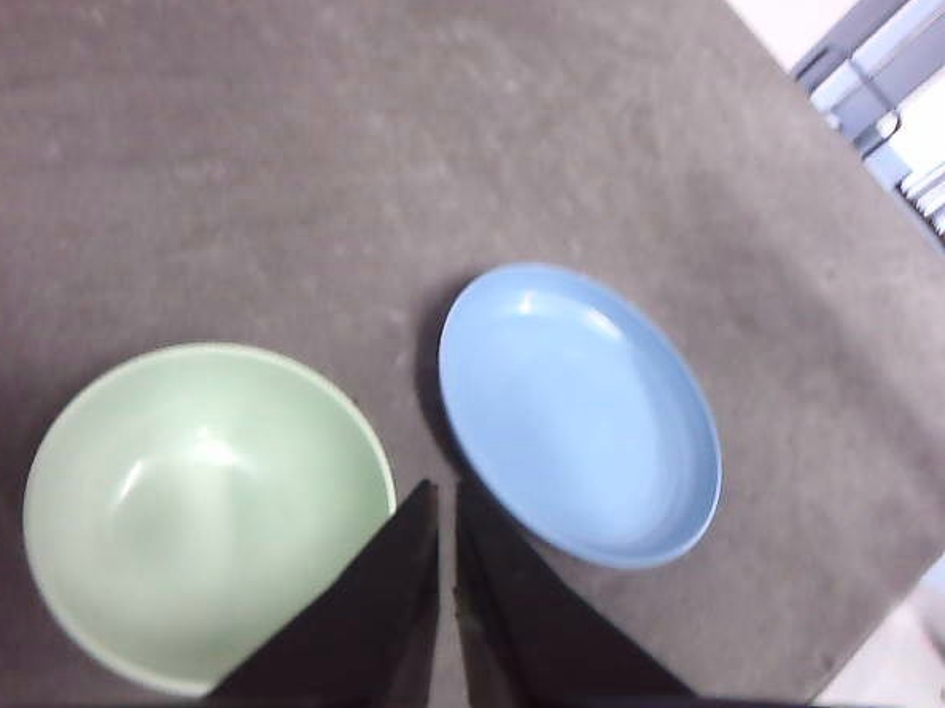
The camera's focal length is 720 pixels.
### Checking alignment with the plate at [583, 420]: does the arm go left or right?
Right.

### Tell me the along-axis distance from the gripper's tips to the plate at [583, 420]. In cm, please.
30.4 cm.

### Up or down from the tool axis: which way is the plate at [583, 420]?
Down.

